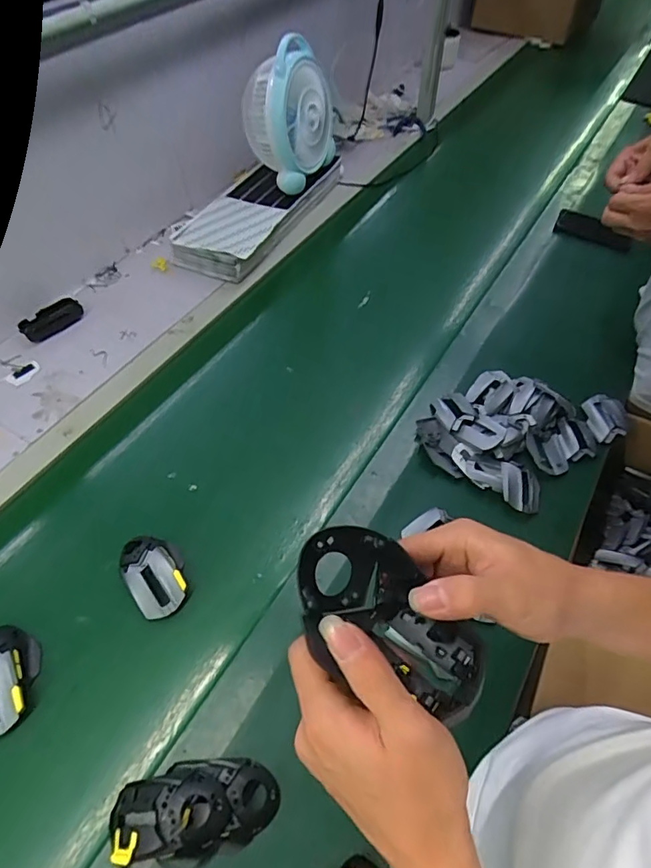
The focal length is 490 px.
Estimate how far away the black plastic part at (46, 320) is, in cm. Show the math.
Opposite edges: (24, 335), (80, 304)
Real size ≈ 11.9 cm
Size in the image = sqrt((80 - 24)^2 + (335 - 304)^2) = 64 px
Distance = focal length * real size / size in the image = 490 * 11.9 / 64 = 91.1 cm
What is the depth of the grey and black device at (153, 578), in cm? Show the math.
Opposite edges: (133, 538), (173, 614)
Real size ≈ 10.9 cm
Size in the image = sqrt((173 - 133)^2 + (614 - 538)^2) = 86 px
Distance = focal length * real size / size in the image = 490 * 10.9 / 86 = 62.1 cm
